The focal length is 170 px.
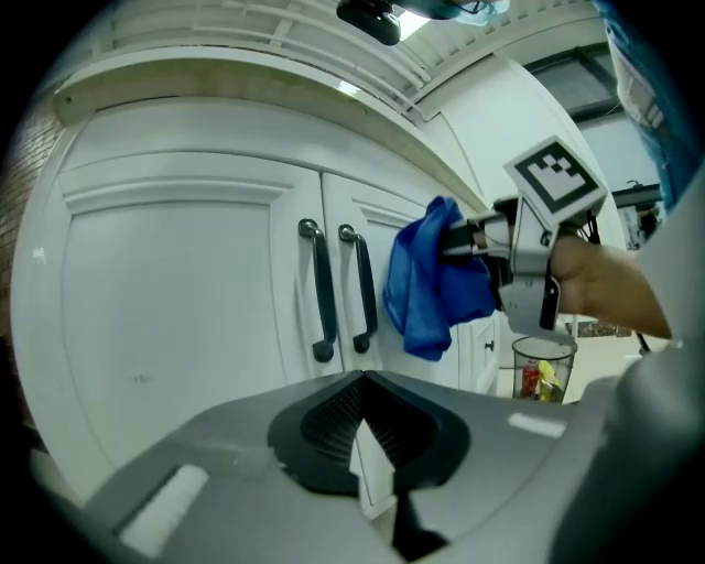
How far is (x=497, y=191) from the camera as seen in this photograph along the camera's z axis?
0.878 metres

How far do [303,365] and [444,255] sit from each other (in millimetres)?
162

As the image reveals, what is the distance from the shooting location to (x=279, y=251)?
123 millimetres

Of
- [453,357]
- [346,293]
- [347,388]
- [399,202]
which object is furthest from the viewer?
[453,357]

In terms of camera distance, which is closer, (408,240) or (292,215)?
(292,215)

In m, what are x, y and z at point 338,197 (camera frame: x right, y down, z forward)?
(-0.018, -0.092, 0.157)

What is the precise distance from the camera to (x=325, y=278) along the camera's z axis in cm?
11.8

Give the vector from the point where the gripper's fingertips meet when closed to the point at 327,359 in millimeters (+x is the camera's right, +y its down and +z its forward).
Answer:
(-32, 7, 22)

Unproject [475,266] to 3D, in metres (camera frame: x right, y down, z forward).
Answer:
(0.116, -0.021, 0.141)

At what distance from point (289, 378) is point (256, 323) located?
0.165ft

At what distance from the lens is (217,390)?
0.284 ft

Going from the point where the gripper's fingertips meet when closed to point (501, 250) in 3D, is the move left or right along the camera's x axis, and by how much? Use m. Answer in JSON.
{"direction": "right", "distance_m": 0.115}

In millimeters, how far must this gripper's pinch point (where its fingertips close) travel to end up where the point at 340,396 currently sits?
37

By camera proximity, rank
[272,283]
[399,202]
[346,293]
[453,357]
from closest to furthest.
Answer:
[272,283], [346,293], [399,202], [453,357]

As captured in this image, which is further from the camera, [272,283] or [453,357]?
[453,357]

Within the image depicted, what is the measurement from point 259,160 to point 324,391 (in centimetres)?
18.5

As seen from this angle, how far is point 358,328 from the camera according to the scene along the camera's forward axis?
0.150 meters

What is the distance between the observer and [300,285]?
0.129 m

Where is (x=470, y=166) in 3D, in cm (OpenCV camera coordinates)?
(97.8, -103.3, 106.4)

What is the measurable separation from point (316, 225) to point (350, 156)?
0.371 feet

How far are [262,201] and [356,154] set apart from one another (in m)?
0.138

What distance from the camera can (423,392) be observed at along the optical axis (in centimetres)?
7.2

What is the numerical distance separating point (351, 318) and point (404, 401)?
3.48 inches

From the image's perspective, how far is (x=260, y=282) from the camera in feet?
0.377

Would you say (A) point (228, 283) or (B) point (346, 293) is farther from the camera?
(B) point (346, 293)

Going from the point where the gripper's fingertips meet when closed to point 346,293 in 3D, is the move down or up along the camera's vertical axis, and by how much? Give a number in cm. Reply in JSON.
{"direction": "up", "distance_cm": 4.8}

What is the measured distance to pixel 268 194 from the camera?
0.395 feet
